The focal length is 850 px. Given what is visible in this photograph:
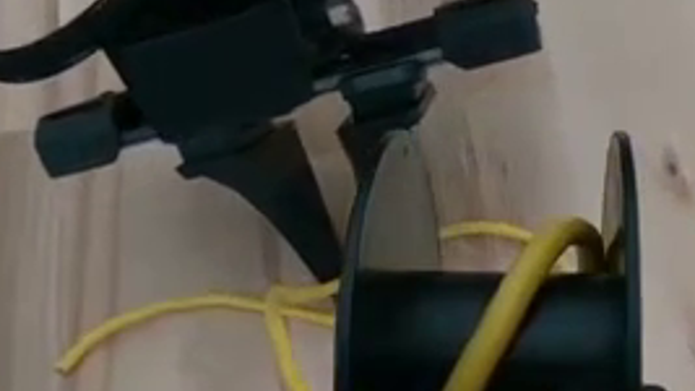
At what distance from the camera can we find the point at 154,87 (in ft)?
0.932

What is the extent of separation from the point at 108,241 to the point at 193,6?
0.462 feet

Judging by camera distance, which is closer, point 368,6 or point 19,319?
point 19,319

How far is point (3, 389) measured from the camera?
1.181 feet

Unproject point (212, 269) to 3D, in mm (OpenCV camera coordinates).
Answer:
(-53, 31, 368)

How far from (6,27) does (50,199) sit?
0.314 ft

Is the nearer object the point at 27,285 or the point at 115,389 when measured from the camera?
the point at 115,389

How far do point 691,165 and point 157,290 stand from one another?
231mm

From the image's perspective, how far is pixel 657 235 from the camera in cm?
34.0

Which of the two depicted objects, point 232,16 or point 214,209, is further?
point 214,209

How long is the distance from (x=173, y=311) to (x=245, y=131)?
0.324 ft

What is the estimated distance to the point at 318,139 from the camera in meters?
0.388

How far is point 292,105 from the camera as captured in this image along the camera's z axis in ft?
0.941

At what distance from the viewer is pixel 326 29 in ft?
0.923

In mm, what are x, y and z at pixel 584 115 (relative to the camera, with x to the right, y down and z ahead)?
(106, -36, 371)

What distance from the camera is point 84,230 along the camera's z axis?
38.6 centimetres

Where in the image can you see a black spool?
[412, 340]

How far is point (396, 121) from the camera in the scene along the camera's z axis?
30.1cm
